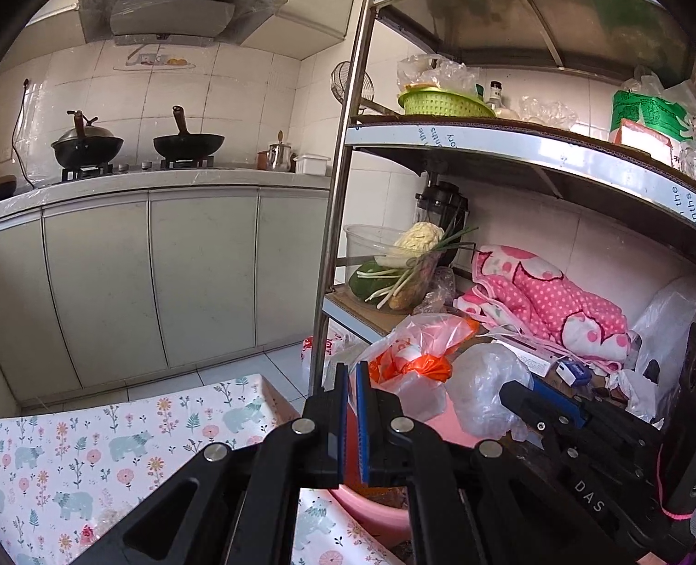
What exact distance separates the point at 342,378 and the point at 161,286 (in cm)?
96.1

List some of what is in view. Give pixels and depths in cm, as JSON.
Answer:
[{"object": "metal kettle", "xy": [279, 156], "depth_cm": 121.4}, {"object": "bottle", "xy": [495, 94], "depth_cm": 56.6}, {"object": "green basket", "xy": [444, 102], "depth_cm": 43.8}, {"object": "white box", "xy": [312, 163], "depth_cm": 103.5}]

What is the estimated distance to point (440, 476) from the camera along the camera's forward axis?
2.12 inches

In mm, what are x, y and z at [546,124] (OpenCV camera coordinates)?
(494, -409, 502)

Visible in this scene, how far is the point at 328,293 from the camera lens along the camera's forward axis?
0.684 metres

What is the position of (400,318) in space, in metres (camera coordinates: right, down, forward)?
(0.110, 0.076, 0.587)

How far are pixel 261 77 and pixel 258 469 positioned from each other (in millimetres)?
1758

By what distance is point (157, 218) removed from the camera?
29.40 inches

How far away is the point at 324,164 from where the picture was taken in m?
1.057

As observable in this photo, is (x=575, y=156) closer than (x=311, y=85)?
Yes

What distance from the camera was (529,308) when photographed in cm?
55.4

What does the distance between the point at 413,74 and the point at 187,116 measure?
119.0 centimetres

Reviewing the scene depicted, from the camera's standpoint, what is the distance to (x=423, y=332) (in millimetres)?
154

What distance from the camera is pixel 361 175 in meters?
1.109

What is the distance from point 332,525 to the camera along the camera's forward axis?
0.657 ft

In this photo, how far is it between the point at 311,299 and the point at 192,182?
737 mm

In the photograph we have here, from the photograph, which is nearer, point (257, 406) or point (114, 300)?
point (257, 406)

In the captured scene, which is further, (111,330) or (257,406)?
(111,330)
